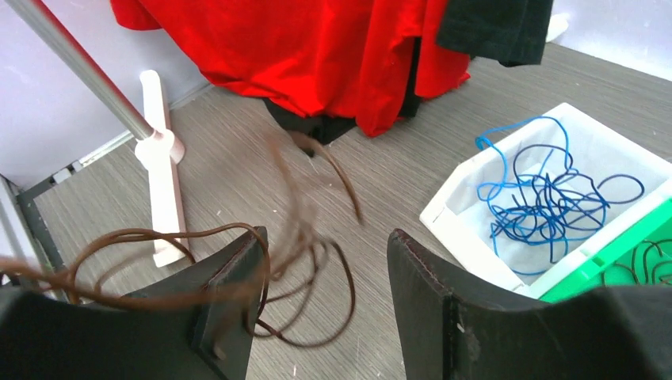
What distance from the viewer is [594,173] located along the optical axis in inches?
13.28

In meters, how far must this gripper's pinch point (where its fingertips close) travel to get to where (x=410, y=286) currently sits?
0.053

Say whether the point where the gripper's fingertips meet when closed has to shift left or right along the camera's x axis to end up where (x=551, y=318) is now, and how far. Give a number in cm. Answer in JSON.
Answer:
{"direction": "right", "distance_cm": 3.1}

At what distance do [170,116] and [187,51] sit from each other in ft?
0.346

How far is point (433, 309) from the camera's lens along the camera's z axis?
0.084 m

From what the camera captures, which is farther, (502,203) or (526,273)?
(502,203)

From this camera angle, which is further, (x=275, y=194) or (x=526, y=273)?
(x=275, y=194)

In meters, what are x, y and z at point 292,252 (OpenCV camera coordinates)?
(-0.041, 0.062, 0.363)

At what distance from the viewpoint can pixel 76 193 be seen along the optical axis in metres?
0.460

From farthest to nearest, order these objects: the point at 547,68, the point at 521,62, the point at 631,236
the point at 547,68, the point at 521,62, the point at 631,236

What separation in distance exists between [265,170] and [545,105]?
1.241 feet

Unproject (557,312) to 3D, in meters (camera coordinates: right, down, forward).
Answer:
(0.028, 0.014, 0.042)

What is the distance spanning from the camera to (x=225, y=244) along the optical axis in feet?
1.270

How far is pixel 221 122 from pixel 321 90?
174 millimetres

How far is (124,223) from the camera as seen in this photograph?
0.420m

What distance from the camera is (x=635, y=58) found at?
475 millimetres

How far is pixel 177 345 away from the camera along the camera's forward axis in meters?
0.064

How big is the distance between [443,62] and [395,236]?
0.216m

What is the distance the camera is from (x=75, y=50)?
0.338 metres

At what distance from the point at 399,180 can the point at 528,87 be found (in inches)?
9.61

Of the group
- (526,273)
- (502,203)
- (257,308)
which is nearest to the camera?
(257,308)

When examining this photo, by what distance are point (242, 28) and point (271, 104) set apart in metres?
0.110

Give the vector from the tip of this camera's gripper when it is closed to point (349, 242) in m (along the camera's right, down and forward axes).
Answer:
(0.022, 0.034, 0.219)

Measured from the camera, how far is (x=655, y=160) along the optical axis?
290mm

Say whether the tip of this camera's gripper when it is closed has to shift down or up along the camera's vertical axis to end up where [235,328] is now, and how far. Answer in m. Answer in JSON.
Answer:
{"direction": "down", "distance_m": 0.023}

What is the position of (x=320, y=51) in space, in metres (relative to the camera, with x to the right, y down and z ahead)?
(-0.012, -0.154, 0.367)

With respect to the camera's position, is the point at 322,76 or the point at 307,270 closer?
the point at 307,270
